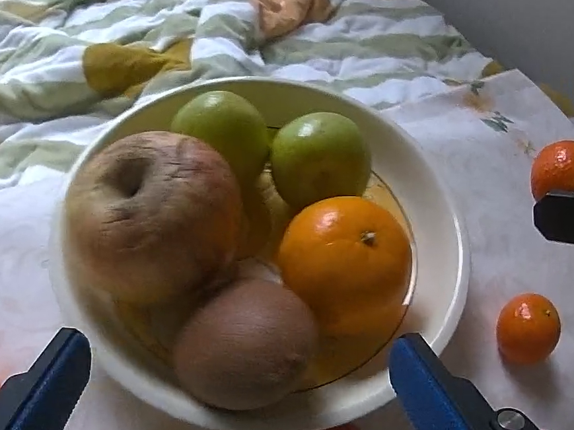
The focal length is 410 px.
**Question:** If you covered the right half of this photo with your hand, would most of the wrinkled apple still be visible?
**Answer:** yes

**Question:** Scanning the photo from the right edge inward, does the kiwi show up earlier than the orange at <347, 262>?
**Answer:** no

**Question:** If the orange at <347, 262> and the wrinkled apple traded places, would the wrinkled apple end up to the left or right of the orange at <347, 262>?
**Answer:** right

